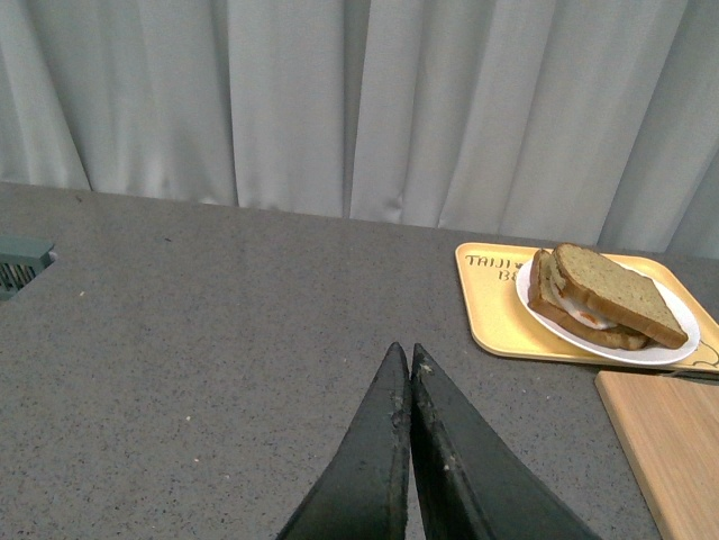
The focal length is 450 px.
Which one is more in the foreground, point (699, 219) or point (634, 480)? point (634, 480)
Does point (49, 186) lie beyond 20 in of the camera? Yes
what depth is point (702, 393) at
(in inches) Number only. 17.6
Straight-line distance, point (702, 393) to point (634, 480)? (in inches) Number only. 5.8
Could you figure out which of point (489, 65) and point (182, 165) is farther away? point (182, 165)
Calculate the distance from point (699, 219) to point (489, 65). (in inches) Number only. 16.6
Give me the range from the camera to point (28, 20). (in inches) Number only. 23.5
